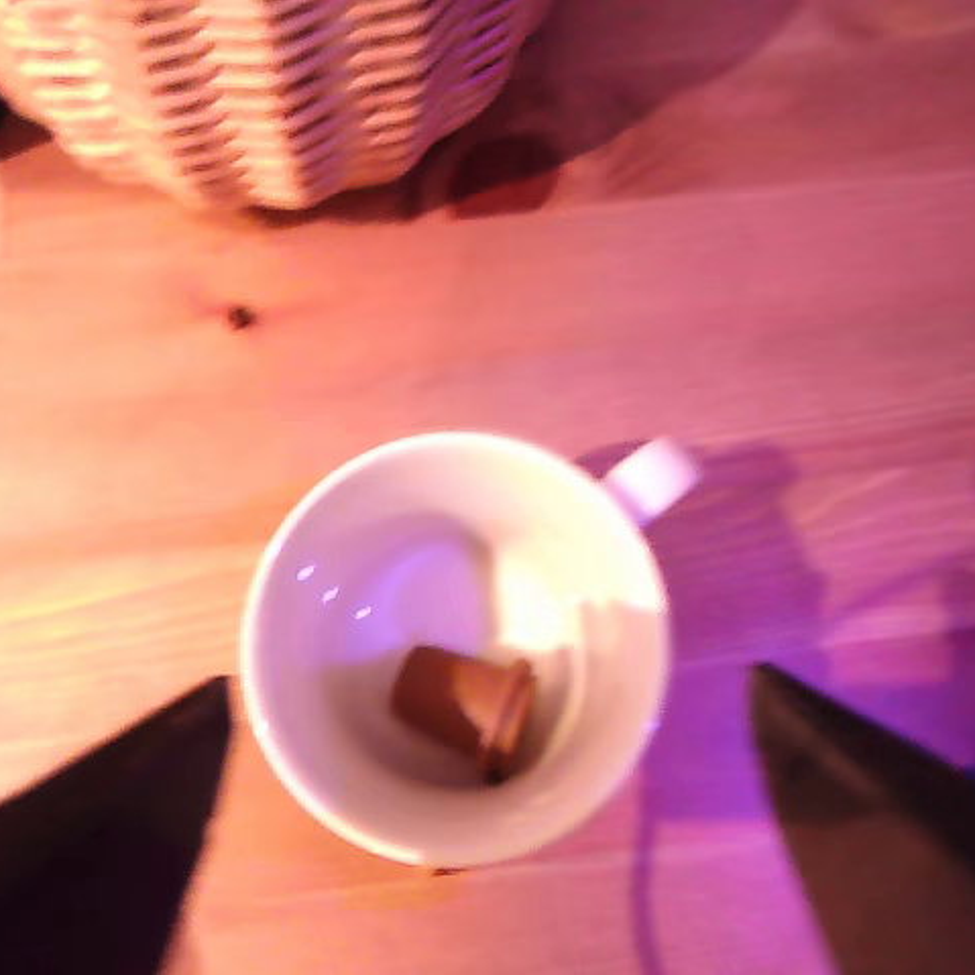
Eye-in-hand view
Scanning this image left to right, as in English, would you reach the wicker basket at 265,100 after or before the centre?
(a) after
(b) before
b
If you cut the photo in half but wanted to keep the part of the wicker basket at 265,100, which half would you throw away, left or right?
(a) left
(b) right
b
